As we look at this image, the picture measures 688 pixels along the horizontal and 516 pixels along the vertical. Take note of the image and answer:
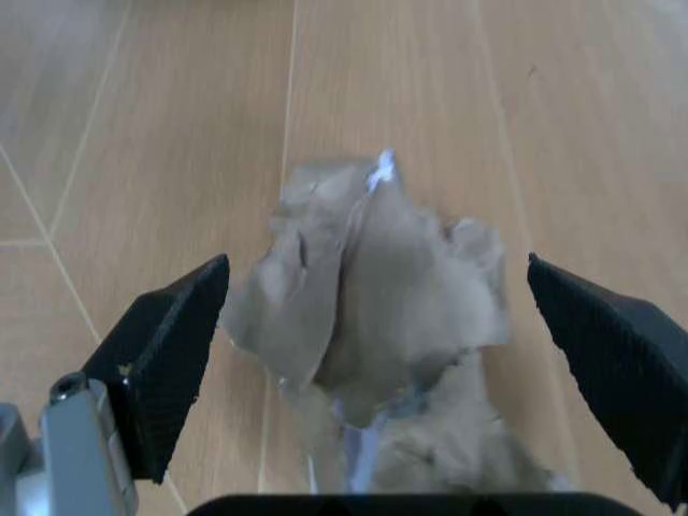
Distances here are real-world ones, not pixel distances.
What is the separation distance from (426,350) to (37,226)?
0.814 ft

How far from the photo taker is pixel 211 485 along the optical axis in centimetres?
16.5

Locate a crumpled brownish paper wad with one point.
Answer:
(371, 312)

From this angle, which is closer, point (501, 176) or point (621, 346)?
point (621, 346)

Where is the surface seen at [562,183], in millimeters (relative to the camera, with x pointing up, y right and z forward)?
(37, 138, 213)

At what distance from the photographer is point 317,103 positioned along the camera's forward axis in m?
0.246

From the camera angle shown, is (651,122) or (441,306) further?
(651,122)

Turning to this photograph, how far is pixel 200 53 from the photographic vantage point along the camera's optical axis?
0.270m

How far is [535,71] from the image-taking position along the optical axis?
0.247m

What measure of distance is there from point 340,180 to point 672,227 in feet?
0.639

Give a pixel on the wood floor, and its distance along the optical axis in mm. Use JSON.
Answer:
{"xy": [160, 109], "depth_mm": 251}

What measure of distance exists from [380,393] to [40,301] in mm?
202

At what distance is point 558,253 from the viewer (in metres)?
0.197

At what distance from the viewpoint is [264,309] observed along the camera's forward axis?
18.2 centimetres

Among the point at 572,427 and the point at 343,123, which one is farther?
the point at 343,123

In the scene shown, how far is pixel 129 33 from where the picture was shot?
28.3 cm

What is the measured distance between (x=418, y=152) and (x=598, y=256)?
0.113 m

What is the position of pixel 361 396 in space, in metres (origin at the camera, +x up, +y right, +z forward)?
(-0.048, 0.010, 0.167)

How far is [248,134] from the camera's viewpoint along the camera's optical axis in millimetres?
239
